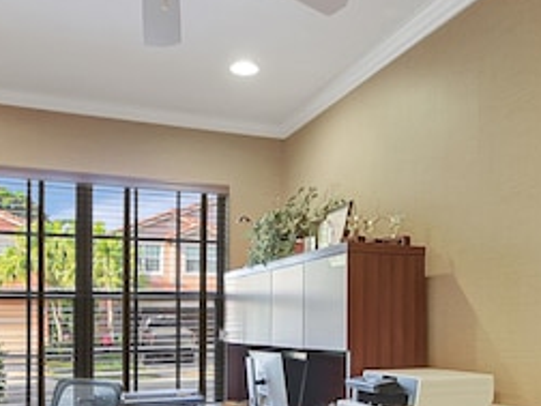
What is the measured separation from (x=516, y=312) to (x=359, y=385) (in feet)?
2.22

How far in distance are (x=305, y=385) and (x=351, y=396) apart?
3.60 feet

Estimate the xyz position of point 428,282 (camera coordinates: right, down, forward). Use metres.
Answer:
(0.76, 0.38, 3.11)

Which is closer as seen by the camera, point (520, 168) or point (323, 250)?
point (520, 168)

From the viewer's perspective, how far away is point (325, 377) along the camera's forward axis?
371 centimetres

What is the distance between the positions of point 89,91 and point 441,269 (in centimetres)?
264

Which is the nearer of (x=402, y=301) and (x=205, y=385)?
(x=402, y=301)

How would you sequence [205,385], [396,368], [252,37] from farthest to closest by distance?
1. [205,385]
2. [252,37]
3. [396,368]

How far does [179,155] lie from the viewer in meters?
4.93

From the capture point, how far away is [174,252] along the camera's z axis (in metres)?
4.94

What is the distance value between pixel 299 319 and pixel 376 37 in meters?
1.49

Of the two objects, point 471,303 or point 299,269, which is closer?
point 471,303

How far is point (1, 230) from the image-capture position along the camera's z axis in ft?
15.1

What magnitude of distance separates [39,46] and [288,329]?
2.01m

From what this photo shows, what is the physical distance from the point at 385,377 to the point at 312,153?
2.36 m

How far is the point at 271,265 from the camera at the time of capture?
386 cm

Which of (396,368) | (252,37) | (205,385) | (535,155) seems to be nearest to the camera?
(535,155)

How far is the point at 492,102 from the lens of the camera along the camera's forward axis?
2.77 metres

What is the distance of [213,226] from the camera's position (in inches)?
199

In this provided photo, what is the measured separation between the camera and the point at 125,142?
4825 millimetres

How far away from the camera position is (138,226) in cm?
489

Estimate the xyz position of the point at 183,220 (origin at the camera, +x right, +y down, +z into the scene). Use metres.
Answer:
(-0.62, 0.15, 5.00)

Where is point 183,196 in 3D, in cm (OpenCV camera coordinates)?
(-62, -2, 501)
